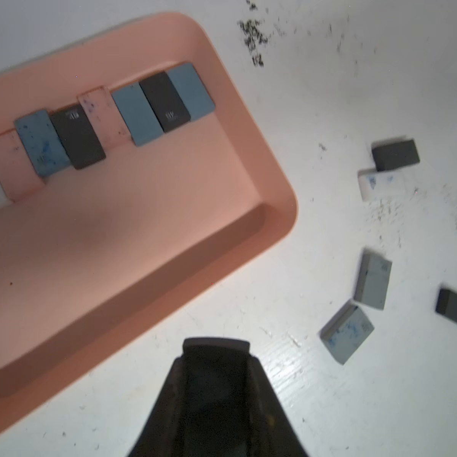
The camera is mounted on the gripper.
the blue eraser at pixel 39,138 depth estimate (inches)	7.7
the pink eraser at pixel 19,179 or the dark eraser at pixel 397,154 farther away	dark eraser
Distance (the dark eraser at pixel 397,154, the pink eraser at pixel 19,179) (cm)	33.9
